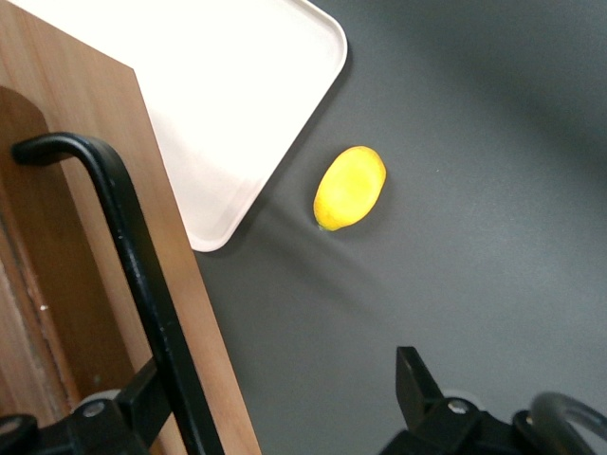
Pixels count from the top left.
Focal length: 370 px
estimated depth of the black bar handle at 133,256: 12.0 centimeters.
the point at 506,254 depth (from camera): 36.3 centimeters.
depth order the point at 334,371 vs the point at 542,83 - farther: The point at 334,371.
